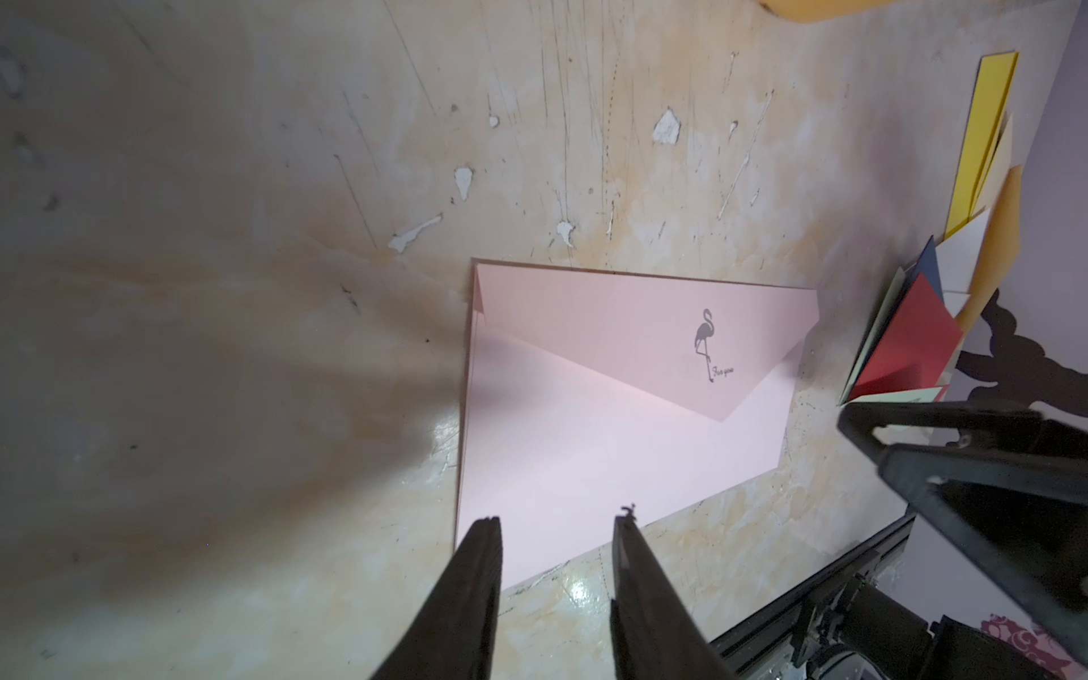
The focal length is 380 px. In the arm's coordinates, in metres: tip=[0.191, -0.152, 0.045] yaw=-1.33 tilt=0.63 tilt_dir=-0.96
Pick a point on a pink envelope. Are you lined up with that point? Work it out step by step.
Pink envelope: at (632, 378)
Where the gripper would land, going straight down: (485, 465)
Error right in the picture ≈ 0.066 m
Error up in the picture ≈ 0.014 m
Picture right, in the arm's axes = (cos(yaw), sin(yaw)) = (cos(-1.33), sin(-1.33)) = (0.238, -0.971)
Picture up, in the arm's axes = (-sin(yaw), cos(yaw)) = (0.971, 0.238)
Move = error right * picture right + error up * picture up = 0.066 * (0.238, -0.971) + 0.014 * (0.971, 0.238) = (0.029, -0.061) m
Goal = tip + move = (0.191, -0.152) + (0.029, -0.061) = (0.220, -0.213) m
Distance to move = sqrt(0.029^2 + (-0.061)^2) = 0.068 m
Lined up (within 0.02 m)? 0.068 >= 0.02, so no
